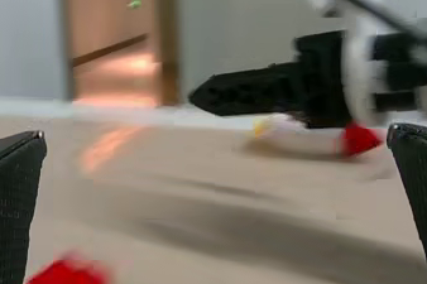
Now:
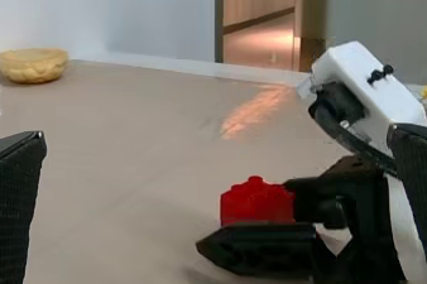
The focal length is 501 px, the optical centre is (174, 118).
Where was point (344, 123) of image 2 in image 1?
moved
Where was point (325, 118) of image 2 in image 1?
moved
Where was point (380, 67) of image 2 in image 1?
moved
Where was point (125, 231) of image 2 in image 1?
out of view
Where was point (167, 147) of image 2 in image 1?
out of view
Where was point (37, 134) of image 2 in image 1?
on the gripper
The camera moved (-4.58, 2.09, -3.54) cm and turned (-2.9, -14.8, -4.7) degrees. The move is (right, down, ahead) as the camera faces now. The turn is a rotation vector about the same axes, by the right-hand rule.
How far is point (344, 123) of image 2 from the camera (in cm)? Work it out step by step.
In image 1: it moved, so can't triangulate
Depth by eye ≈ 21.5 cm
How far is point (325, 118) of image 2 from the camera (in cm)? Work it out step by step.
In image 1: it moved, so can't triangulate
Depth by eye ≈ 21.5 cm
